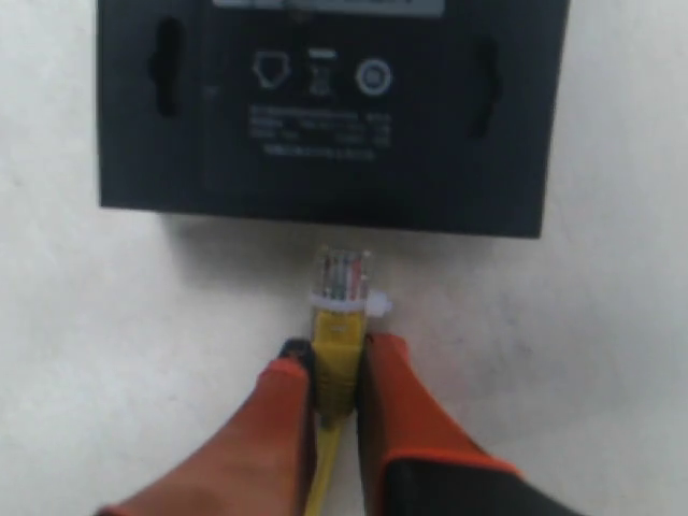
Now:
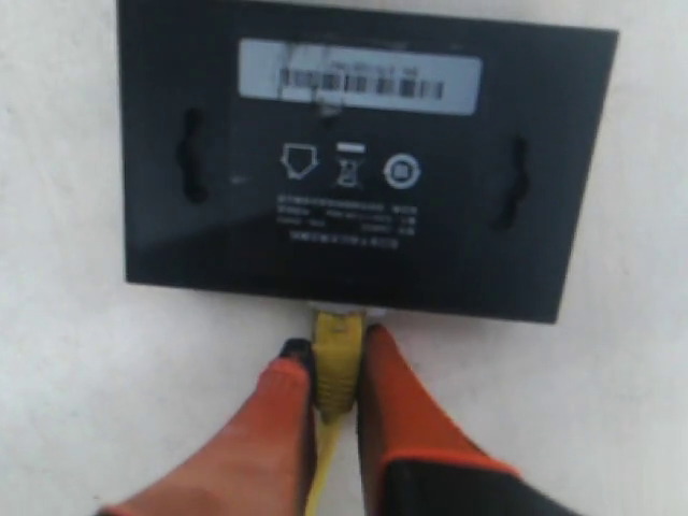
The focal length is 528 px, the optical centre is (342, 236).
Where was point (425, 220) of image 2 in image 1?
moved
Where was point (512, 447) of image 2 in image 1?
[640, 438]
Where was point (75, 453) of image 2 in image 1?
[183, 436]
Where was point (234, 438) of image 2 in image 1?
on the gripper
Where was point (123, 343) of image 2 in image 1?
[232, 321]
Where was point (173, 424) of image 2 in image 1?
hidden
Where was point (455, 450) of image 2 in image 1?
on the gripper
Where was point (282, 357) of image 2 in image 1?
on the gripper
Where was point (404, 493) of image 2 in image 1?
on the gripper
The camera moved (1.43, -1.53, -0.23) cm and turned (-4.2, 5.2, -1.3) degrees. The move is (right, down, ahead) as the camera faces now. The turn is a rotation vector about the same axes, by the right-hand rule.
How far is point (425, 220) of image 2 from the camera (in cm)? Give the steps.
Match in image 1: it moved, so can't triangulate
Estimated depth ≈ 9.3 cm
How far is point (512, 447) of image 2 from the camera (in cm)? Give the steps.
Match in image 1: (640, 438)
Lens distortion: small
With the camera's turn undone = (640, 438) rotated by (4.2, -5.2, 1.3) degrees = (570, 393)
Disparity in x = 570 - 512 = 58 px
Pixels from centre = 570 - 342 = 228 px
Depth = (focal length * move right - pixels from centre * move ahead) / disparity = (528 * 1.43 - 228 * (-0.23)) / 58 = (755.04 - (-52.44)) / 58 = 807.48 / 58 = 13.9 cm
